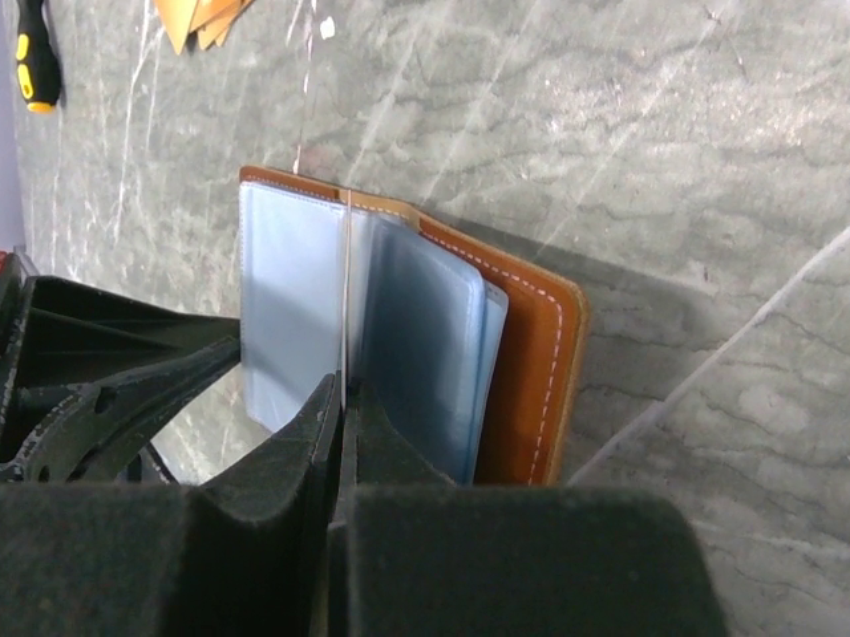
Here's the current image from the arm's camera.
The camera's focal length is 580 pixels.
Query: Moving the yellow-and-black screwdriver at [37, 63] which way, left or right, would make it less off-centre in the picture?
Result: right
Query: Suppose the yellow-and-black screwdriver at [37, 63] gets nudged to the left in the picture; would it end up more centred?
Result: no
